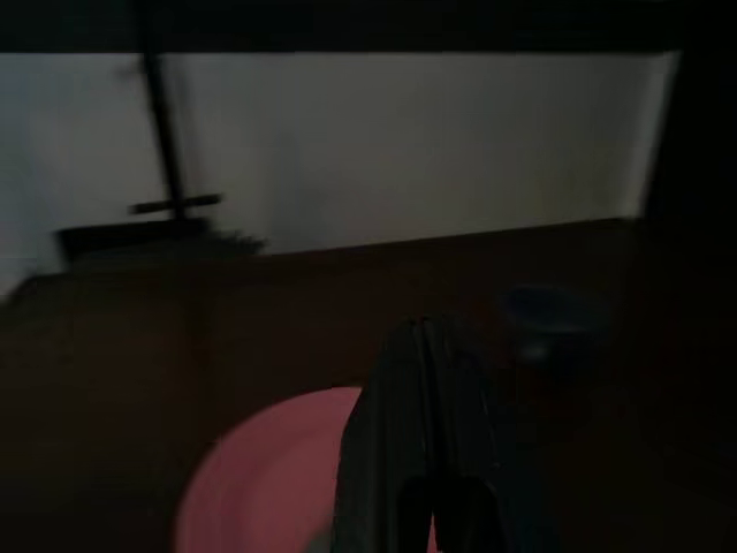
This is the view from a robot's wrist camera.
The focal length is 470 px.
Operator: Give me the range from the camera to the point at [401, 332].
1) 4 inches
2) 3 inches
3) 6 inches
Robot: 1
Operator: What's farther from the viewpoint: the point at [523, 347] or the point at [212, 466]?
1) the point at [212, 466]
2) the point at [523, 347]
Robot: 2
Operator: What's the length of the vector from the point at [524, 361] to the point at [401, 332]?
1) 15 inches
2) 8 inches
3) 4 inches
4) 29 inches
Robot: 1
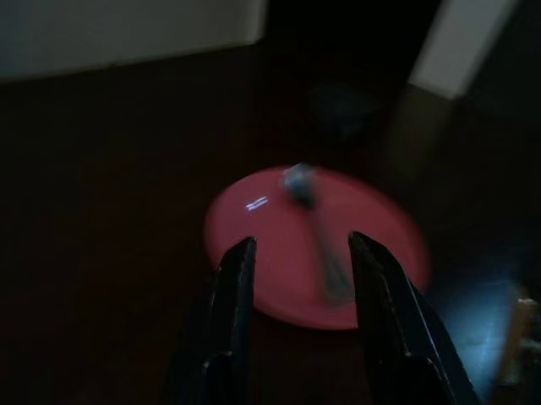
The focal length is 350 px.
Operator: Give me the range from the camera to the plate seen at [313, 245].
1) 7 inches
2) 4 inches
3) 13 inches
Robot: 3
Operator: What's farther from the viewpoint: the point at [165, 244] or the point at [334, 134]?
1) the point at [334, 134]
2) the point at [165, 244]
Robot: 1
Operator: What's the length of the vector from the point at [475, 265] to the plate seen at [313, 245]?
1) 15 inches
2) 7 inches
Robot: 2
